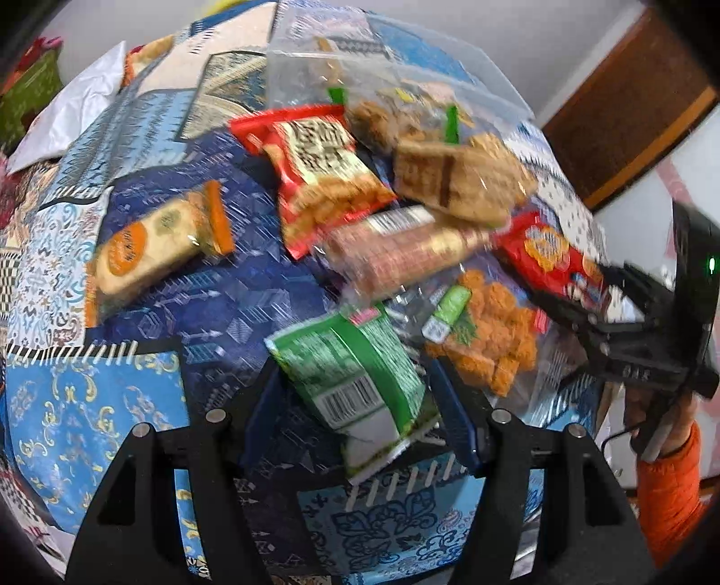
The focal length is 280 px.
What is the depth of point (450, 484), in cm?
11.0
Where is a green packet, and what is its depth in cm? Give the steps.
Position in the image: (351, 370)
Opposite edges: (313, 410), (406, 353)
Apparent span = √((406 - 313)² + (410 - 353)²) = 109 px
Real span ≈ 4.5 cm
Distance from the camera = focal length · real span / apparent span = 280 · 4.5 / 109 = 11.6 cm
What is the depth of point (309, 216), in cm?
14.1
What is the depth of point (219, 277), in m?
0.132
